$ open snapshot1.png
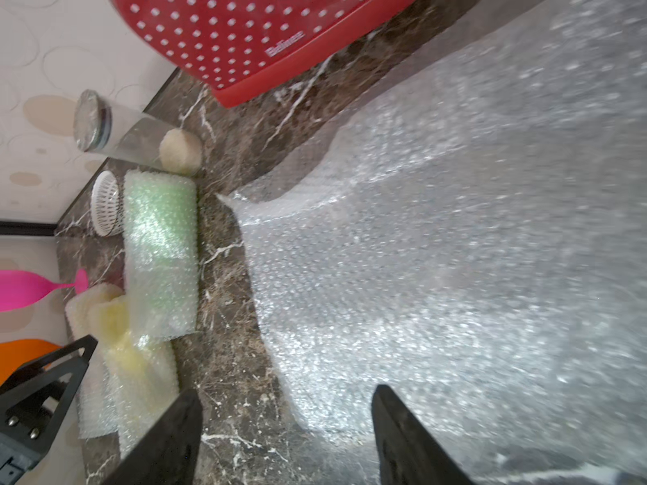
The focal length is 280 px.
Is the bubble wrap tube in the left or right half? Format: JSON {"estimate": "left"}
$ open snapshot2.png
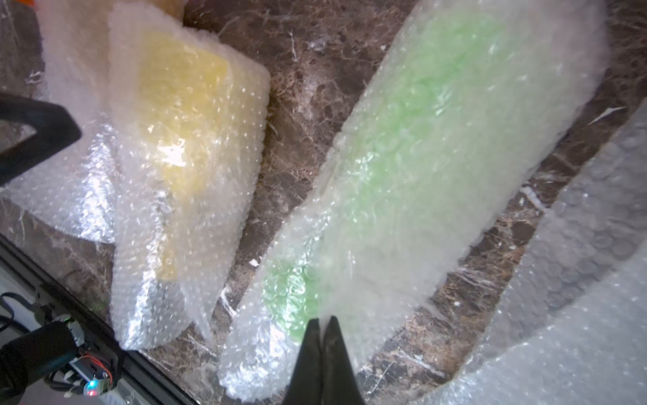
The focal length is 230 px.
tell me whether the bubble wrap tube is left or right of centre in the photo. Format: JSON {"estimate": "left"}
